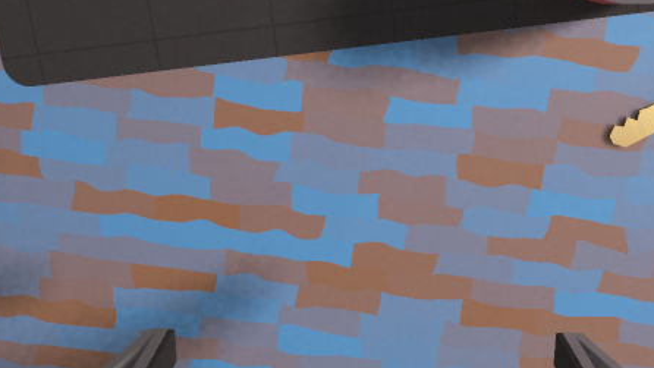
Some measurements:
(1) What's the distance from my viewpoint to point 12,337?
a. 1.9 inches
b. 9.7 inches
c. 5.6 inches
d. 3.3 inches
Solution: b
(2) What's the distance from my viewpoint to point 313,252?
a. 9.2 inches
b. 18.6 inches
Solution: a
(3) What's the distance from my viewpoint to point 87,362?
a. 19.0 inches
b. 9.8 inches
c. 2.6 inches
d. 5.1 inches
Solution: b
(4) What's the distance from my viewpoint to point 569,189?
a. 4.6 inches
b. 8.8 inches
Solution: b
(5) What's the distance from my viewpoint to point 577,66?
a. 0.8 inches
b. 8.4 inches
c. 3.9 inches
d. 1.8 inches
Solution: b
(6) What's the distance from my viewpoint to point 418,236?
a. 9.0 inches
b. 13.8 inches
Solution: a
